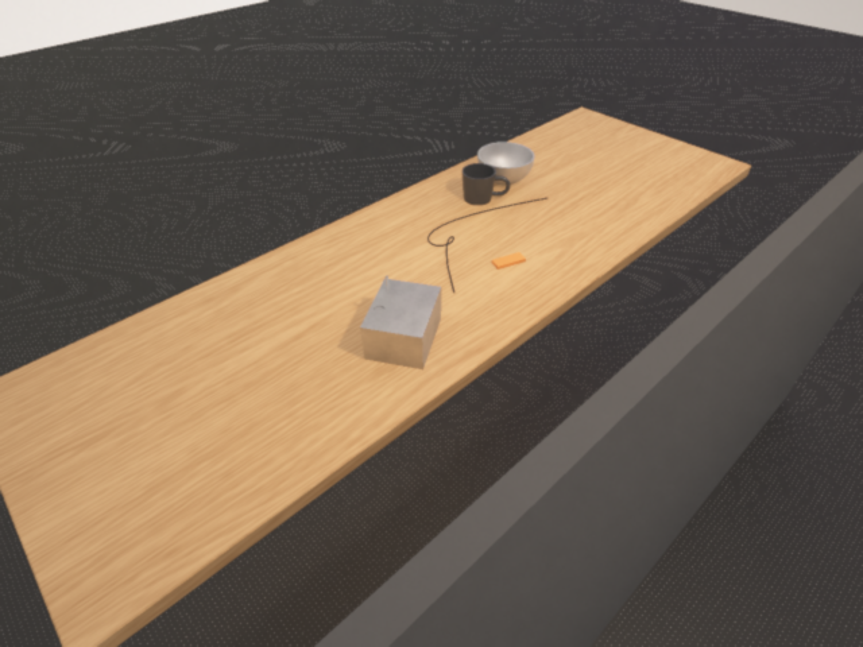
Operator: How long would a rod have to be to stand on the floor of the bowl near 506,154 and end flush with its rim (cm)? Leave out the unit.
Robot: 6
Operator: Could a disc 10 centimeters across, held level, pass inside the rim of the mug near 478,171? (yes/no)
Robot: No
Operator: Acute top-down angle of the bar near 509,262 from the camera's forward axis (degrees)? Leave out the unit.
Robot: 67
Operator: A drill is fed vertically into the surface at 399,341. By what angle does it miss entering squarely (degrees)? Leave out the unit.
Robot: 89
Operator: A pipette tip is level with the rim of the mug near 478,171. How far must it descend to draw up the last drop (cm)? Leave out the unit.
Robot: 6
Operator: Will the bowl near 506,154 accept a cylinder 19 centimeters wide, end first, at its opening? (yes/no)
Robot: No
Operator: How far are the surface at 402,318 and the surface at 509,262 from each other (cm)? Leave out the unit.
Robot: 30
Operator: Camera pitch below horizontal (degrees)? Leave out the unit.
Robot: 43
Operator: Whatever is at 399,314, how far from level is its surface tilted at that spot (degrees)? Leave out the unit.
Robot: 0
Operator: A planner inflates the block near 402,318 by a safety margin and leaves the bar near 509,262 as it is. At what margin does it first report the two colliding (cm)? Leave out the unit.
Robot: 17
